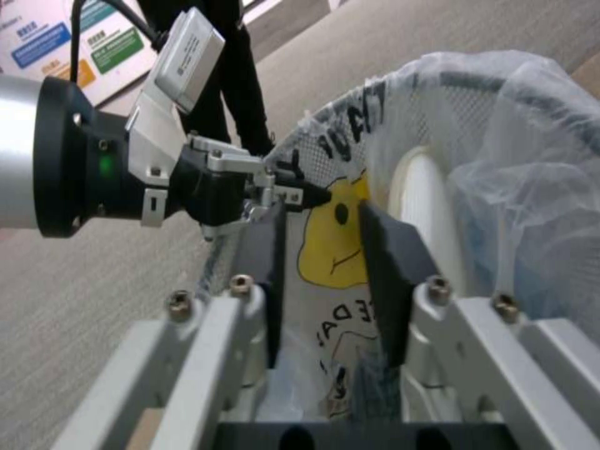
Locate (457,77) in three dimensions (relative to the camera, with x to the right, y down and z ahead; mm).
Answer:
(98, -68, 184)

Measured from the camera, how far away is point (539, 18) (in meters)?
0.972

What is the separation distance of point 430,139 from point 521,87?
0.053m

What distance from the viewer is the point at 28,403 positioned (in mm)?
813

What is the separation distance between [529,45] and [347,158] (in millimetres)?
1014

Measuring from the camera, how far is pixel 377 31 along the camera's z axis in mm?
1617

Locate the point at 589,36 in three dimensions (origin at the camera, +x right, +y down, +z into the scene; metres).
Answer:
(0.779, -0.377, 0.792)

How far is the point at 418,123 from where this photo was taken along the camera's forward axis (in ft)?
0.657

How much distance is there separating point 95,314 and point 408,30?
1.563 metres

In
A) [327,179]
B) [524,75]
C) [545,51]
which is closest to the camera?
[524,75]

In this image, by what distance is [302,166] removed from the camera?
219mm

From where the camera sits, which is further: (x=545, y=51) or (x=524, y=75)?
(x=545, y=51)

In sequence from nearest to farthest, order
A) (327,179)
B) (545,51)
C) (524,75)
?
(524,75) < (327,179) < (545,51)

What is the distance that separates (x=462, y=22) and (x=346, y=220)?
133.5cm

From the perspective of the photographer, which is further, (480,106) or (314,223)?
(314,223)

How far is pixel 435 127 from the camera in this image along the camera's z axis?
0.647ft

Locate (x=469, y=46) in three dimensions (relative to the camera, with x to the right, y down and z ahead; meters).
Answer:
(0.610, -0.480, 1.065)

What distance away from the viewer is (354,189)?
22.6 cm

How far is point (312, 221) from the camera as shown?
0.758 feet

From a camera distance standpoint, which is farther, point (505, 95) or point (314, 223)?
point (314, 223)

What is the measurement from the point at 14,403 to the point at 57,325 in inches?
7.07

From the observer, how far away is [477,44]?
3.428 ft

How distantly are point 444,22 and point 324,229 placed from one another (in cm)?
140.1
